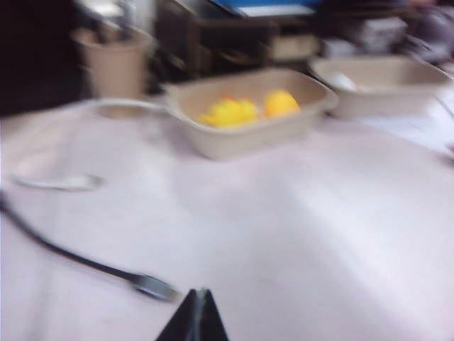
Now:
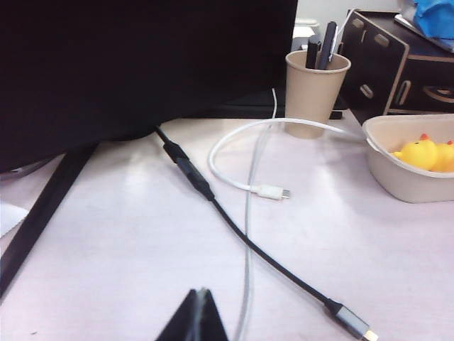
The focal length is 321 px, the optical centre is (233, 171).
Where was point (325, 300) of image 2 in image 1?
[127, 277]
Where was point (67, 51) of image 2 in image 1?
out of view
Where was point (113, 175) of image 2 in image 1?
out of view
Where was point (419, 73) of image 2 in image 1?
[212, 38]
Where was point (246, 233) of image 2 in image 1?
[51, 235]
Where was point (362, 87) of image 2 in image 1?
[173, 58]
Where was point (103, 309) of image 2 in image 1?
out of view
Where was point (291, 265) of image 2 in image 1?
[101, 254]
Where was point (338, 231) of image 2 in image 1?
[153, 205]
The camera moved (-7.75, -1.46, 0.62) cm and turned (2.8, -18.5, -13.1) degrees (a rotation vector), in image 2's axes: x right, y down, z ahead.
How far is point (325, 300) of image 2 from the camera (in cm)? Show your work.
Same point in image 1: (127, 277)
Lens distortion: small
With the camera's turn undone = (127, 277) rotated by (-2.8, 18.5, 13.1) degrees = (211, 273)
Parallax in x = 211 - 325 = -114 px
Pixels from centre = 211 - 233 = -22 px
Depth = (focal length * move right - pixels from centre * move ahead) / parallax = (321 * (-7.75) - (-22) * 0.62) / (-114) = (-2487.75 - (-13.64)) / (-114) = -2474.11 / (-114) = 21.7 cm
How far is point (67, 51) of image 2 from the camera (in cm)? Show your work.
Same point in image 1: out of view, so can't triangulate
Depth: about 24.5 cm
